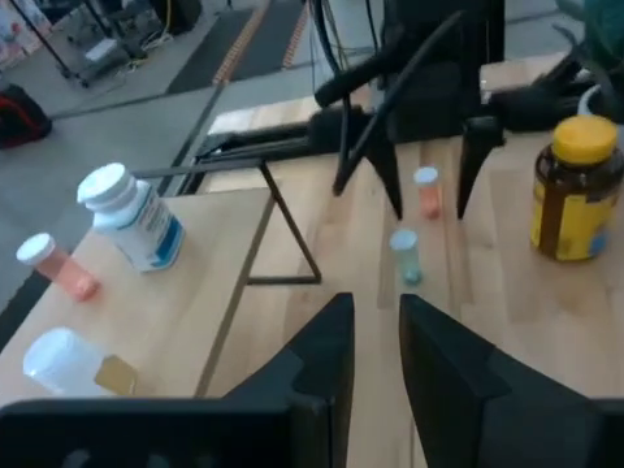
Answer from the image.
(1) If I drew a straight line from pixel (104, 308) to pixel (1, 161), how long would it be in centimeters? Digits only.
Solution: 376.4
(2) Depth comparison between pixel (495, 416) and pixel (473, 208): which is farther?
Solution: pixel (473, 208)
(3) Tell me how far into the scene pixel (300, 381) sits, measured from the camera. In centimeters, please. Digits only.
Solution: 6.2
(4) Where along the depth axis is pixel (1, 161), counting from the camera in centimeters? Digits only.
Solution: 335.1
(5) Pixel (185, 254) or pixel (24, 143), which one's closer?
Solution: pixel (185, 254)
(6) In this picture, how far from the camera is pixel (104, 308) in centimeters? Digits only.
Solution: 35.4
